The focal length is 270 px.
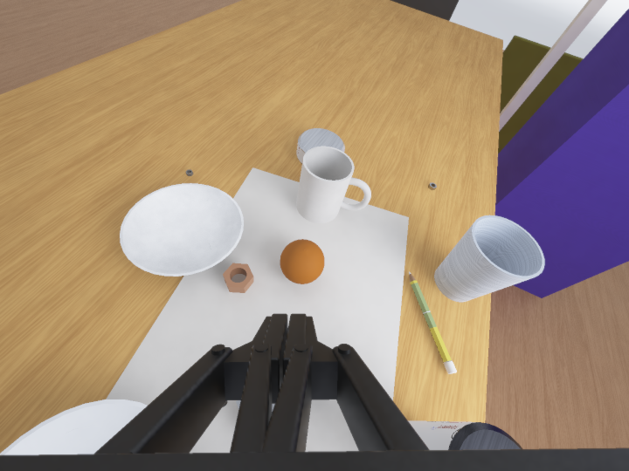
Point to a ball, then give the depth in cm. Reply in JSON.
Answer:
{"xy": [302, 262], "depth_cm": 31.3}

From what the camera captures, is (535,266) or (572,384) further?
(572,384)

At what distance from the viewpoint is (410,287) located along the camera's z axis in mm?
381

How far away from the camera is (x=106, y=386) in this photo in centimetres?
26.4

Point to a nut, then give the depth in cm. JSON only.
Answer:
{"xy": [235, 271], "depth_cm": 34.1}

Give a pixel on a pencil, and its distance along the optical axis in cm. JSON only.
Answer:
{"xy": [432, 326], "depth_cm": 34.2}

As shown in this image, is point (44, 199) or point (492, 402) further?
point (492, 402)

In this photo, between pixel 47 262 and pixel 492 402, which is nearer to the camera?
pixel 47 262

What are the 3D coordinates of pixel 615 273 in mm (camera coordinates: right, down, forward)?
(1737, 219, 1553)

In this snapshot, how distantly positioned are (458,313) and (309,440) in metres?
0.247

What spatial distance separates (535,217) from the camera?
3.517 feet

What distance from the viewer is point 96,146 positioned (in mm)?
433

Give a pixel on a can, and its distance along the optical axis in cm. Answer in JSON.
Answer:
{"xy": [317, 139], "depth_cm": 47.7}

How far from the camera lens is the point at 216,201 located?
38.7 cm

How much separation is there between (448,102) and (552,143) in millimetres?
499

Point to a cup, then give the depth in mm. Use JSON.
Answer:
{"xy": [478, 271], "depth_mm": 310}

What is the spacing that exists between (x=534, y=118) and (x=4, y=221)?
5.261 feet

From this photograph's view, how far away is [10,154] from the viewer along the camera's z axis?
398mm

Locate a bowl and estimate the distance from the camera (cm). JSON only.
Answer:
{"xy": [182, 229], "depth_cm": 36.7}

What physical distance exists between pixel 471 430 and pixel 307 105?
0.605 metres

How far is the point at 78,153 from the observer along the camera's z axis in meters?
0.419

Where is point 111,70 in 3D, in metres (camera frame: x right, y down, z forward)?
(-0.418, -0.341, 0.554)

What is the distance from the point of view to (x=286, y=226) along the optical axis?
40.3cm
